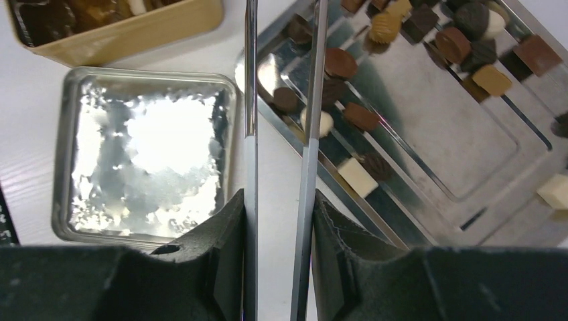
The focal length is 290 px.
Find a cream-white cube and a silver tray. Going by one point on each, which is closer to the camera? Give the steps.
Cream-white cube: pixel (552, 190), depth ≈ 27.5 cm
Silver tray: pixel (145, 136), depth ≈ 30.4 cm
Compare the depths: 27.5 < 30.4
Closer: cream-white cube
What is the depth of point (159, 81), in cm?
30.4
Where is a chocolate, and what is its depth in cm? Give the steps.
Position in the image: (452, 43)
Edges: (440, 31), (466, 57)
Span in pixels = √((466 - 440)² + (57 - 31)²) = 37 px
Real span ≈ 3.5 cm
Distance from the camera = focal length × real span / span in pixels = 290 × 3.5 / 37 = 27.4 cm
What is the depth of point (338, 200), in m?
0.297
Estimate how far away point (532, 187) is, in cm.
28.7
